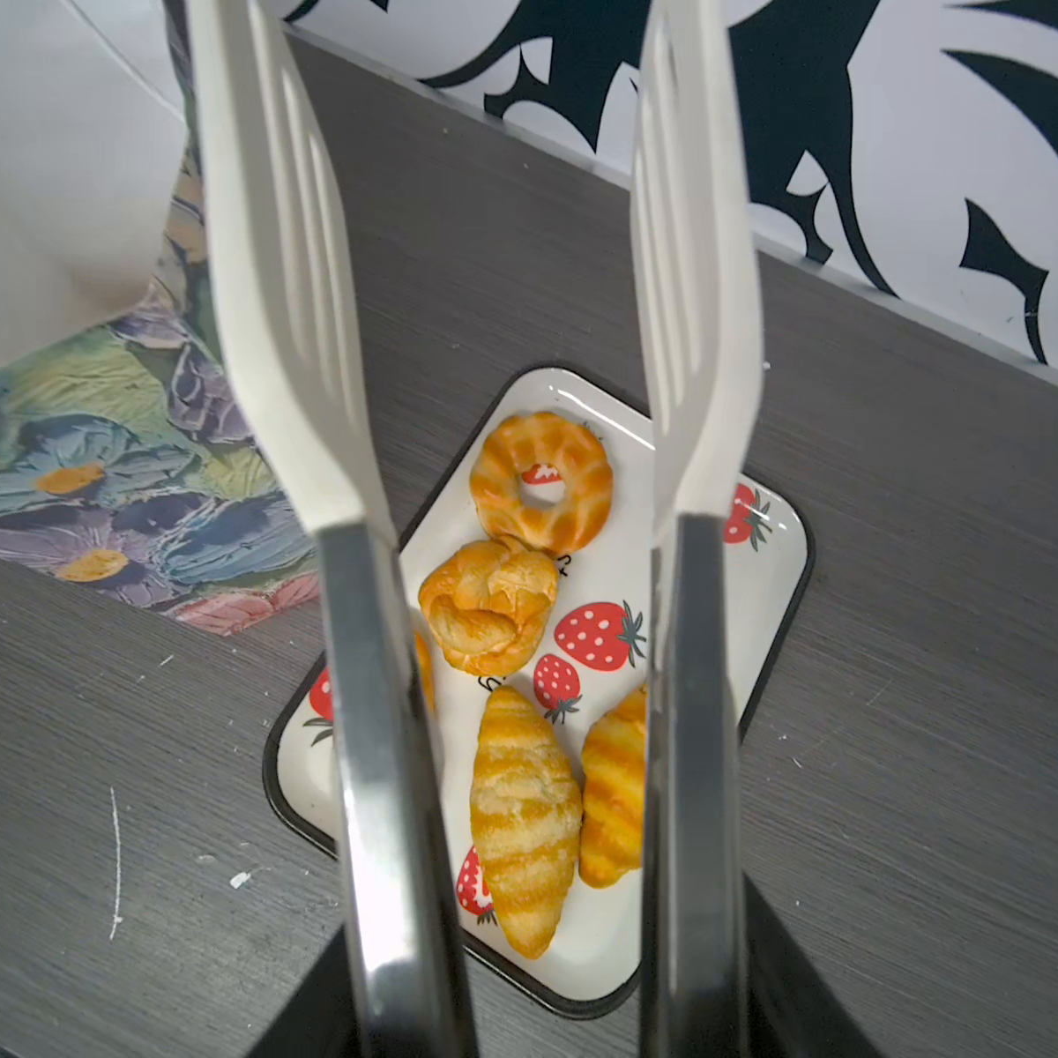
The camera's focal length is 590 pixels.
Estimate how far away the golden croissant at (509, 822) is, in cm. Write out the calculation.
Actual size: about 6.4 cm
Edges: (471, 822), (580, 822)
Apparent size = 580 - 471 = 109 px
Distance = focal length * actual size / apparent size = 590 * 6.4 / 109 = 34.6 cm
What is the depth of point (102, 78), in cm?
26.9
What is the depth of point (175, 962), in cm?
34.7
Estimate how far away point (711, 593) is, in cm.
6.8
